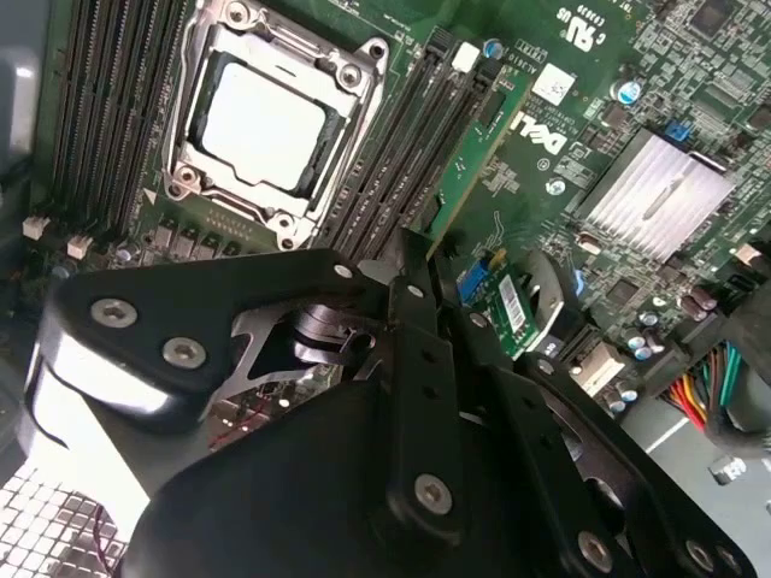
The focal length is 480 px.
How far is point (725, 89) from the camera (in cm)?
18.3
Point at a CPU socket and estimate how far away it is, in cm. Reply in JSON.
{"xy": [277, 105], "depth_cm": 18.9}
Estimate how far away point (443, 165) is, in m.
0.203
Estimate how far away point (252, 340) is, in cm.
9.8
